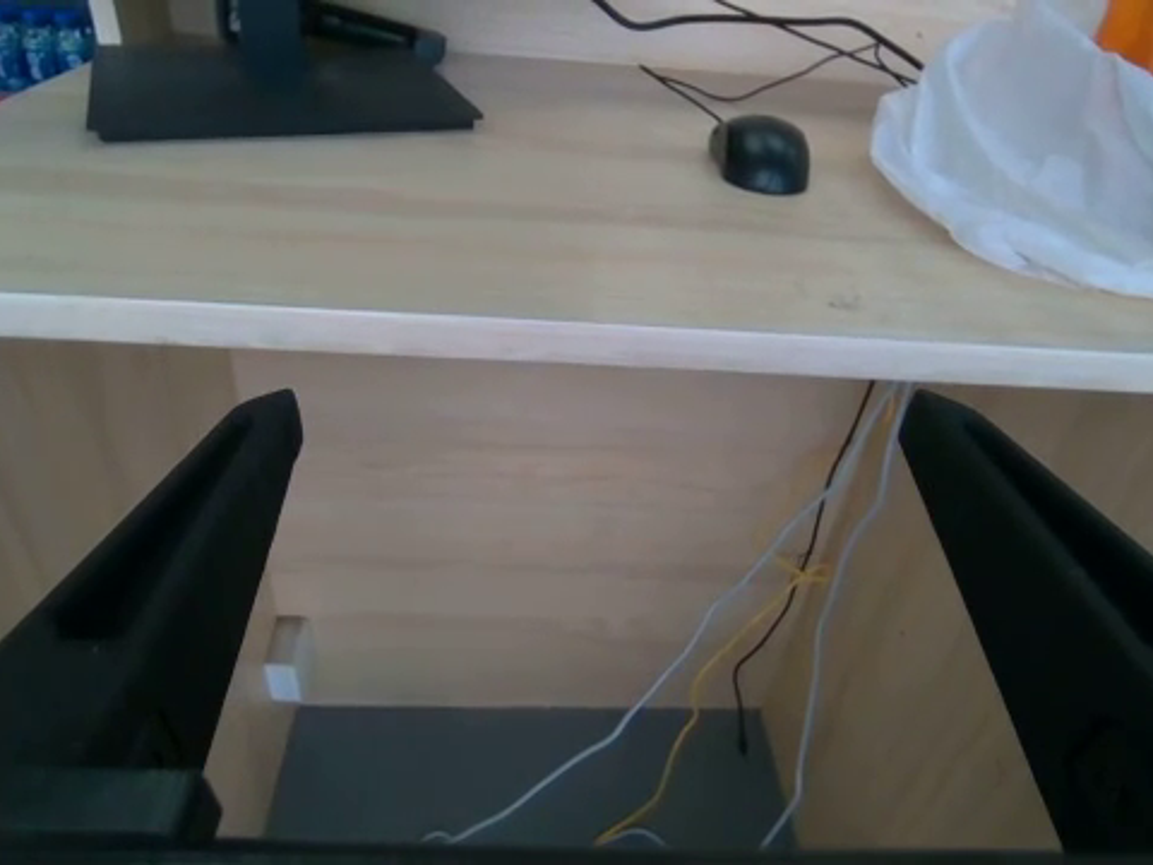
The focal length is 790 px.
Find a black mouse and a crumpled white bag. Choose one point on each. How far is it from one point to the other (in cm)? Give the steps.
Black mouse: pixel (760, 157), depth ≈ 44.7 cm
Crumpled white bag: pixel (1070, 157), depth ≈ 36.0 cm
Gap in the image plane ≈ 12.5 cm
Depth gap = 44.7 - 36.0 = 8.7 cm
Total distance = √(gap in the image plane² + depth gap²) = √(12.5² + 8.7²) = 15.2 cm
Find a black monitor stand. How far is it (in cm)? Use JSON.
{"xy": [275, 90], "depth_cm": 49.4}
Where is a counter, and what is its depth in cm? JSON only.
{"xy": [383, 241], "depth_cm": 35.0}
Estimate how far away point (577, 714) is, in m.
1.209
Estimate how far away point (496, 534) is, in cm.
102.0
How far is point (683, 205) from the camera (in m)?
0.424
